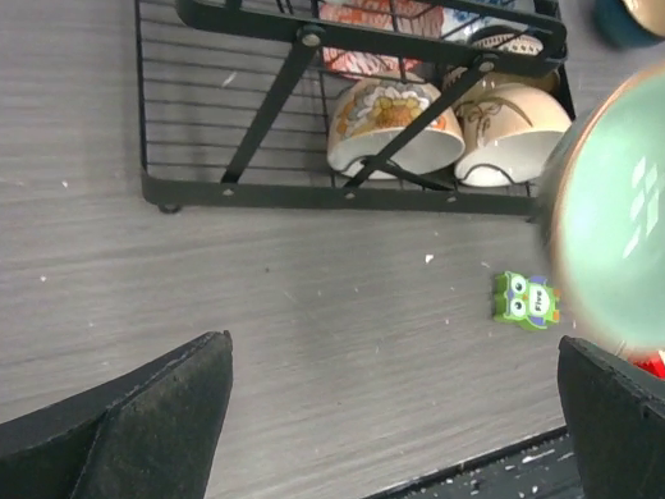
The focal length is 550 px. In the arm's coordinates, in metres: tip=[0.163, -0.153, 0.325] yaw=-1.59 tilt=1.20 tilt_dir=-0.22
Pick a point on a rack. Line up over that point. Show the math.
Rack: at (242, 79)
Spot straight below the gripper: (214, 406)
Offset right in the picture ~ -0.003 m
Offset up in the picture ~ 0.280 m
Picture right, in the arm's axes = (cos(yaw), sin(yaw)) = (cos(-1.59), sin(-1.59)) = (-0.019, -1.000)
Picture up, in the arm's axes = (-sin(yaw), cos(yaw)) = (1.000, -0.019)
Move = offset right * picture right + offset up * picture up = -0.003 * (-0.019, -1.000) + 0.280 * (1.000, -0.019) = (0.280, -0.002) m
New position = tip + move = (0.163, -0.153) + (0.280, -0.002) = (0.443, -0.155) m
Distance to move = sqrt(0.280**2 + (-0.002)**2) = 0.280 m
Lined up already (within 0.02 m)? 0.280 >= 0.02, so no
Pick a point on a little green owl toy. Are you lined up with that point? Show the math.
Little green owl toy: at (524, 298)
Spot straight below the gripper: (214, 406)
Offset right in the picture ~ 0.283 m
Offset up in the picture ~ 0.110 m
Picture right, in the arm's axes = (cos(yaw), sin(yaw)) = (cos(-1.59), sin(-1.59)) = (-0.019, -1.000)
Picture up, in the arm's axes = (-sin(yaw), cos(yaw)) = (1.000, -0.019)
Move = offset right * picture right + offset up * picture up = 0.283 * (-0.019, -1.000) + 0.110 * (1.000, -0.019) = (0.105, -0.285) m
New position = tip + move = (0.163, -0.153) + (0.105, -0.285) = (0.268, -0.438) m
Distance to move = sqrt(0.105**2 + (-0.285)**2) = 0.304 m
Lined up (within 0.02 m)? 0.304 >= 0.02, so no
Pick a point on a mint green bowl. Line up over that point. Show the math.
Mint green bowl: at (652, 256)
Spot straight below the gripper: (214, 406)
Offset right in the picture ~ 0.146 m
Offset up in the picture ~ 0.057 m
Picture right, in the arm's axes = (cos(yaw), sin(yaw)) = (cos(-1.59), sin(-1.59)) = (-0.019, -1.000)
Picture up, in the arm's axes = (-sin(yaw), cos(yaw)) = (1.000, -0.019)
Move = offset right * picture right + offset up * picture up = 0.146 * (-0.019, -1.000) + 0.057 * (1.000, -0.019) = (0.054, -0.147) m
New position = tip + move = (0.163, -0.153) + (0.054, -0.147) = (0.217, -0.300) m
Distance to move = sqrt(0.054**2 + (-0.147)**2) = 0.157 m
Lined up already (within 0.02 m)? 0.157 >= 0.02, so no
